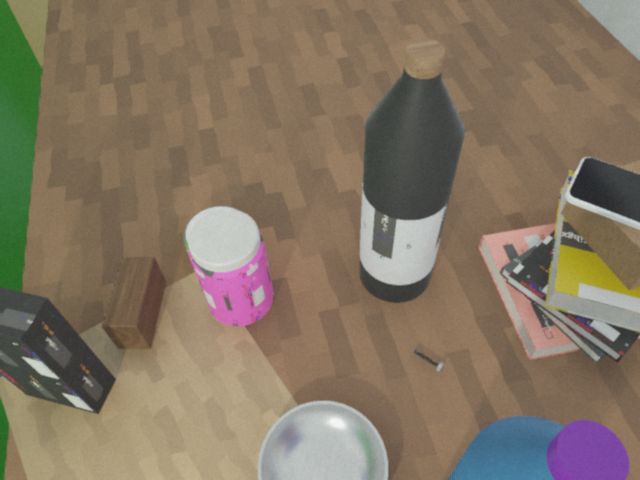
- estimated depth of the surface at (93, 404): 22.0 inches
- depth at the surface at (452, 19): 39.3 inches
- farther from viewpoint the bottle at (408, 176) vs the surface at (123, 347): the surface at (123, 347)
- farther from camera (the box at (49, 354) vs the block at (135, 303)): the block
